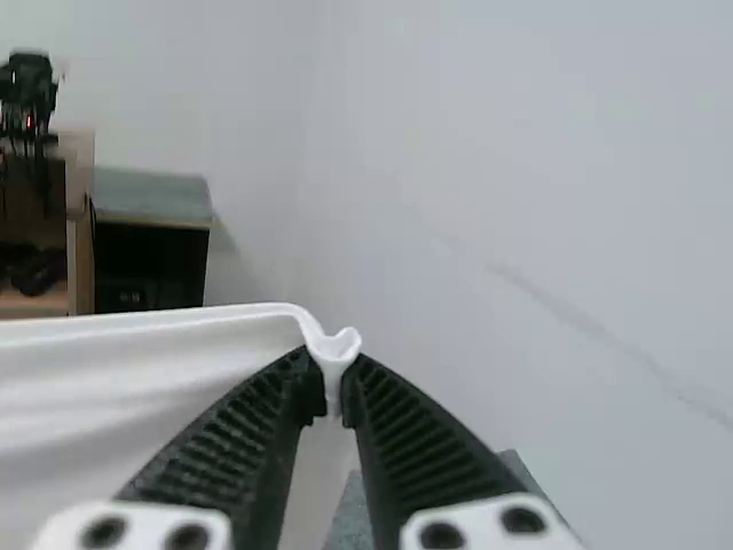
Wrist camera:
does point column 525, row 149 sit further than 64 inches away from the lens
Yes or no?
No
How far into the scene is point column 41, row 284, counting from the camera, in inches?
44.5 inches
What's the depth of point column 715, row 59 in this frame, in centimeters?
48.5 centimeters
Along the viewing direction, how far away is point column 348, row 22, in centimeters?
120.8 centimeters
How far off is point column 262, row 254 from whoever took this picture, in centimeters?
172.5 centimeters
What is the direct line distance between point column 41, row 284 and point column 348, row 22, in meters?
0.899 meters
